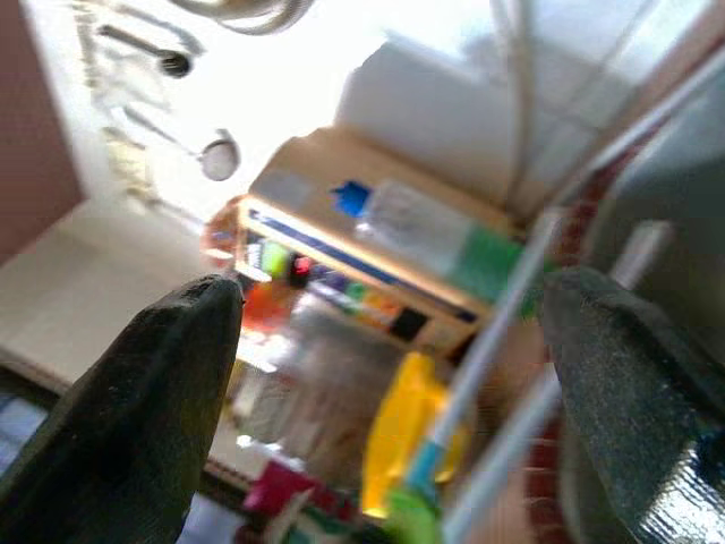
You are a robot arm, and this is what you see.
Behind point (105,122), at a greater camera distance, sits point (102,218), by 22.5 centimetres.
Measured from the camera, point (206,408) is 7.9 centimetres away.
The scene depth at point (320,375) is 53.2 centimetres.
Point (180,498) appears at a camera distance of 7.0 centimetres.
